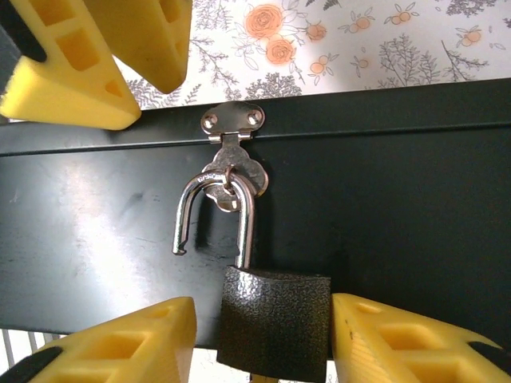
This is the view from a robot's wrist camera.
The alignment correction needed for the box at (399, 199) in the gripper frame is 4.2 cm right and 2.9 cm up.
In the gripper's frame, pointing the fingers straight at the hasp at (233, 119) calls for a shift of 0.9 cm left and 4.9 cm up.
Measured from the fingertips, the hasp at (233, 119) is 6.3 cm away.
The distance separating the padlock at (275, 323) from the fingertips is 1.3 cm.
